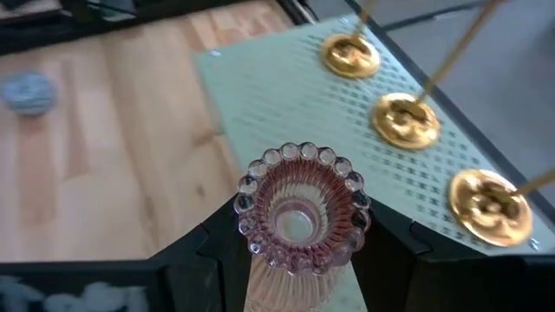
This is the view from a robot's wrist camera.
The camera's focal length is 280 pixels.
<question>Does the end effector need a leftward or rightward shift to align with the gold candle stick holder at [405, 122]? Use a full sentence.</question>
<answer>For alignment with the gold candle stick holder at [405, 122], the direction of travel is right.</answer>
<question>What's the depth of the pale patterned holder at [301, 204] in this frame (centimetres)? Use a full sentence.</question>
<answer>The depth at the pale patterned holder at [301, 204] is 8.8 cm.</answer>
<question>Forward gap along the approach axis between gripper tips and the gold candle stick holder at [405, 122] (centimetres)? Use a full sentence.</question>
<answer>The axial distance from the jaws to the gold candle stick holder at [405, 122] is 16.1 cm.</answer>
